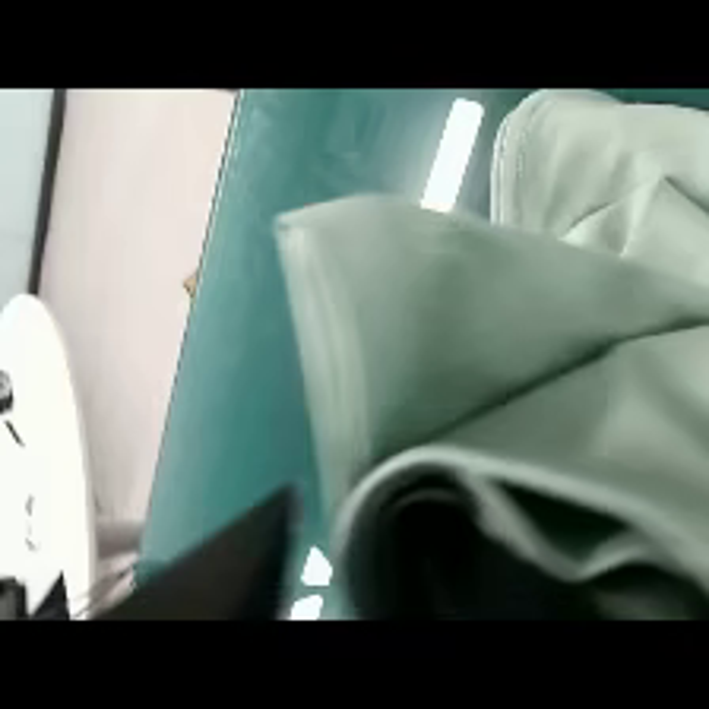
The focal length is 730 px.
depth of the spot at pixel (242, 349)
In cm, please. 45.5 cm or so.
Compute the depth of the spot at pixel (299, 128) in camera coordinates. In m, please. It's 0.407 m away.
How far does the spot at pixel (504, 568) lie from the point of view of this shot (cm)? It's about 12.2 cm away.
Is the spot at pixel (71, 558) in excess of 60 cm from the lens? Yes.
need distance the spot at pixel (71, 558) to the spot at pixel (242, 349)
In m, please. About 0.429 m apart.
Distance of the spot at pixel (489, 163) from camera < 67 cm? Yes.
